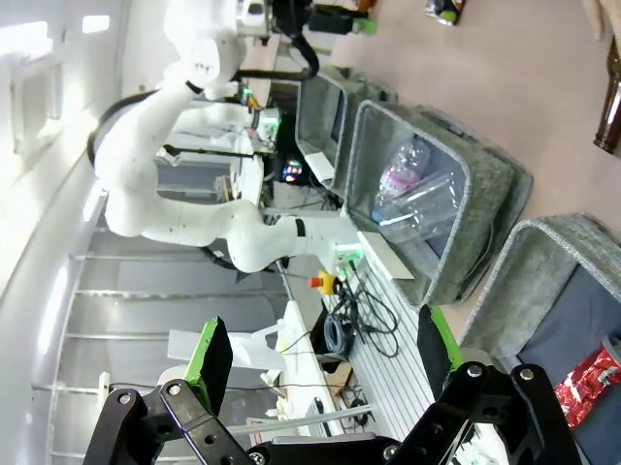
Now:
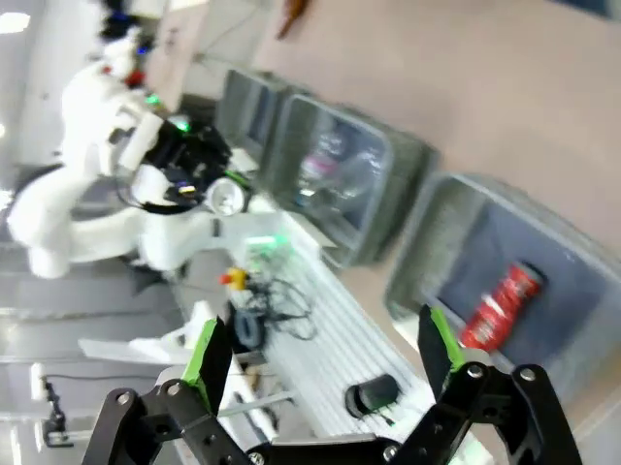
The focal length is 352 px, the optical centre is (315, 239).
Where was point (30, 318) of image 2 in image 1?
[132, 298]
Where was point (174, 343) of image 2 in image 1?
[263, 342]
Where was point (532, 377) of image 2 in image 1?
on the gripper
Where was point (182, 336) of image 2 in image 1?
[273, 335]
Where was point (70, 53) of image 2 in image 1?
[164, 46]
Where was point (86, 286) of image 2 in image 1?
[190, 269]
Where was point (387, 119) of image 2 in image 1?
[473, 130]
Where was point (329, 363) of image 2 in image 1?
[409, 385]
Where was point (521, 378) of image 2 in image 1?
on the gripper
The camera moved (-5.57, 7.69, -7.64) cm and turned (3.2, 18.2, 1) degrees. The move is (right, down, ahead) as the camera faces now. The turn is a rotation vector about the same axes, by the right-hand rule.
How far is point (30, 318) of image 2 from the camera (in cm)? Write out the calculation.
In image 1: (132, 298)
Lens distortion: too large to triangulate
Depth ≈ 272.3 cm
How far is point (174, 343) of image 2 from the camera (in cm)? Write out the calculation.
In image 1: (263, 342)
Lens distortion: too large to triangulate
Depth ≈ 119.9 cm
